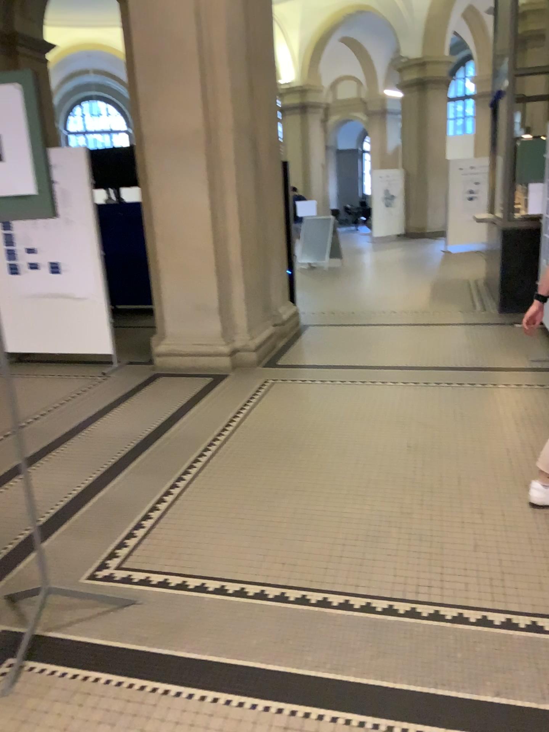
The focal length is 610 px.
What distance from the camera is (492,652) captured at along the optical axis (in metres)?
1.92

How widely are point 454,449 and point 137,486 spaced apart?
1738 millimetres

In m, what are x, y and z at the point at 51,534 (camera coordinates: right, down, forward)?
(-0.99, 0.79, 2.73)

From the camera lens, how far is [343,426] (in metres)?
3.80

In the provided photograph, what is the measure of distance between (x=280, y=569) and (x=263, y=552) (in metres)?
0.14

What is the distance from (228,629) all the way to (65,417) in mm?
2525

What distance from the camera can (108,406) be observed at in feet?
14.4

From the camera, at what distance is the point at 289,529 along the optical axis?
2.69 m

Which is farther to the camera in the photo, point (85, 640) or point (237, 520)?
point (237, 520)

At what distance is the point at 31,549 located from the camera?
2.61m

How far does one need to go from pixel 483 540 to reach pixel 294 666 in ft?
3.38

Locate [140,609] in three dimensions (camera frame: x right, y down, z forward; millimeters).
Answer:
(-485, 914, 2219)

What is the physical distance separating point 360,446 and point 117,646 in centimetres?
185

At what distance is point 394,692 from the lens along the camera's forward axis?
5.85 feet

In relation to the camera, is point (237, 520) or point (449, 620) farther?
point (237, 520)

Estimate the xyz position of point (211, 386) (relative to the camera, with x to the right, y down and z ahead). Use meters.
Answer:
(-0.48, 0.22, 4.74)

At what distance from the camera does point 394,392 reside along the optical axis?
172 inches

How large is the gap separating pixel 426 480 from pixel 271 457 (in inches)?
33.5

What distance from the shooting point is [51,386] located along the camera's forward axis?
4.97 meters

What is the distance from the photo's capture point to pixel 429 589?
2.23 metres
